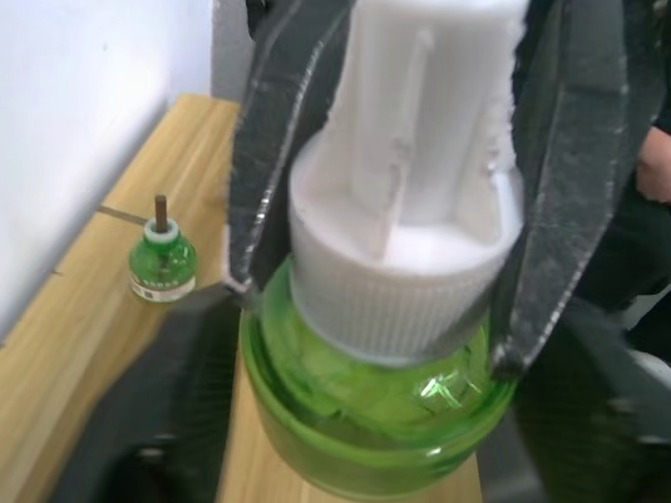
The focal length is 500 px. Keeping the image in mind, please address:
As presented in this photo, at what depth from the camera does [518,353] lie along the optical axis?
6.1 cm

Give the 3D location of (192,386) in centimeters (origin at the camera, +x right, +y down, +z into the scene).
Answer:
(-1.8, 1.7, 6.3)

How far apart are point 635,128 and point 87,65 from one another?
0.399 m

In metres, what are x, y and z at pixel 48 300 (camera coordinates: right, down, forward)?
(-0.198, 0.034, 0.334)

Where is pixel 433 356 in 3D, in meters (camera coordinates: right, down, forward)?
(0.013, 0.015, 0.068)

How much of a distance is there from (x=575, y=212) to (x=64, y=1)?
0.373 m

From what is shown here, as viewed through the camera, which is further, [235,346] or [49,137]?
[49,137]

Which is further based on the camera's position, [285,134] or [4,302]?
[4,302]

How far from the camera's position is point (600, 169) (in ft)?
0.201

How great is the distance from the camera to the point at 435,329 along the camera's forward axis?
6.3 centimetres

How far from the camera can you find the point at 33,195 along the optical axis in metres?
0.329

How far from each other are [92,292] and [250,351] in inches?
12.27

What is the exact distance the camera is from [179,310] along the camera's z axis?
0.066 m

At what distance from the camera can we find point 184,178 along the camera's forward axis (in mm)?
460

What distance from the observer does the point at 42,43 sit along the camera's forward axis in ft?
1.010

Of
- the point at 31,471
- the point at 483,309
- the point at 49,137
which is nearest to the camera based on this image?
the point at 483,309

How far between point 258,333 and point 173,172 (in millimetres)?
423

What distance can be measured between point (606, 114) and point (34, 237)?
37.0 cm

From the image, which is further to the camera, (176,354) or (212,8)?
(212,8)

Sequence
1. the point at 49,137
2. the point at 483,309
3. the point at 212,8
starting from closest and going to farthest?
the point at 483,309, the point at 49,137, the point at 212,8

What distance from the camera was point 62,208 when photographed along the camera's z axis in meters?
0.370

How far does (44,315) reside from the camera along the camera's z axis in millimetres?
324

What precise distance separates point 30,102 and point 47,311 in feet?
0.451
